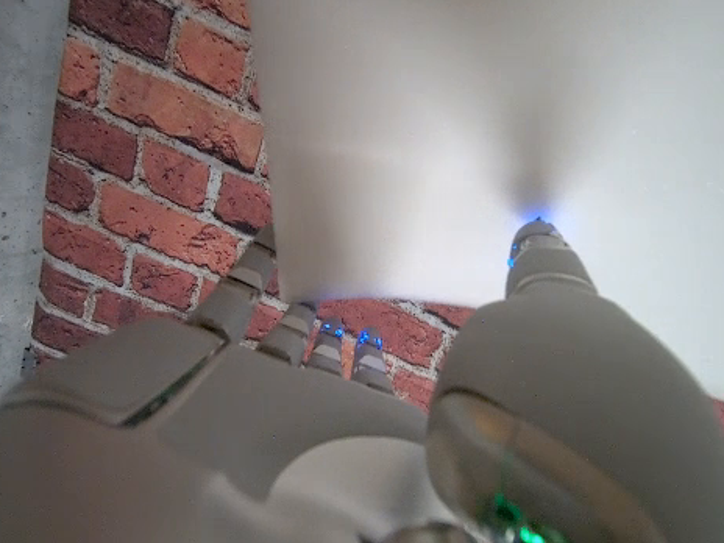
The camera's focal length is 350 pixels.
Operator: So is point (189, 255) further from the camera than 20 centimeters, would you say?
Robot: yes
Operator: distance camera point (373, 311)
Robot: 45.1 centimeters or so.
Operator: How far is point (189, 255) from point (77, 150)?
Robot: My estimate is 18.0 centimeters.
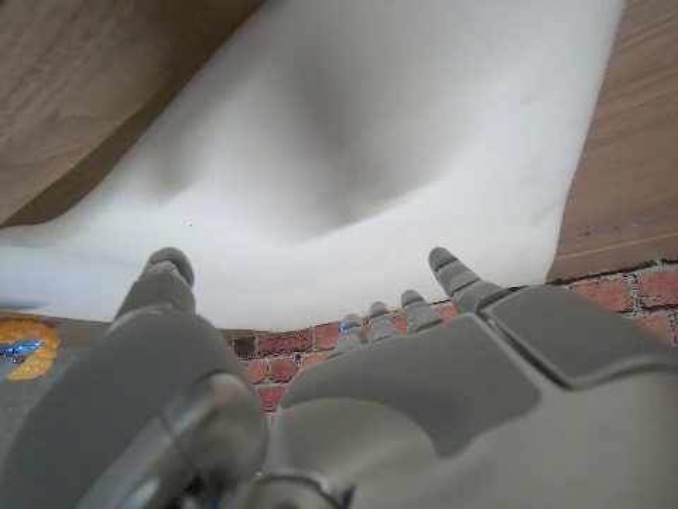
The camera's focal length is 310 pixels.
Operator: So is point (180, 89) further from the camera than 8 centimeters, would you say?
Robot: yes
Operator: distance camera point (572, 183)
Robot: 27.7 centimeters or so.
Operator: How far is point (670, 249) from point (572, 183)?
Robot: My estimate is 42.7 centimeters.
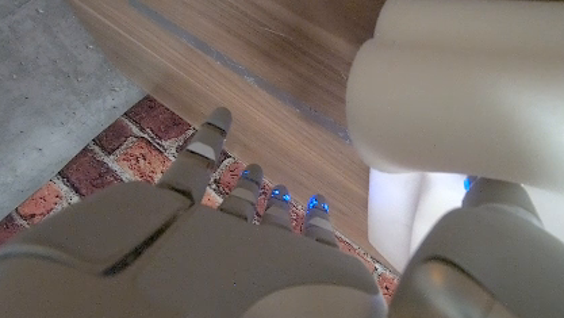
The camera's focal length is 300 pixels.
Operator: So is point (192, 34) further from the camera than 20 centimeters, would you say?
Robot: yes
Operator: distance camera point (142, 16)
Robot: 34.2 centimeters or so.
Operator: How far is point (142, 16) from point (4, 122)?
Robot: My estimate is 34.7 centimeters.
